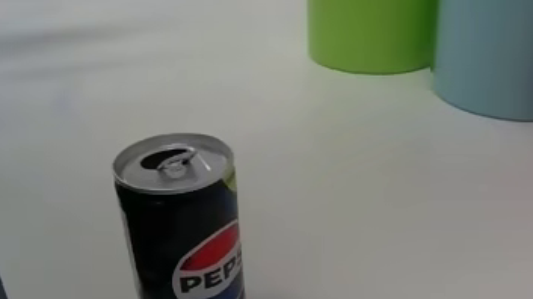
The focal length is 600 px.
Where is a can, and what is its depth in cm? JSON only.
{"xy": [180, 209], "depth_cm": 24.2}
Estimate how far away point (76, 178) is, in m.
0.449
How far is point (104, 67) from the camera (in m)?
0.657
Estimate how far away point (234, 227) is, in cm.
26.8
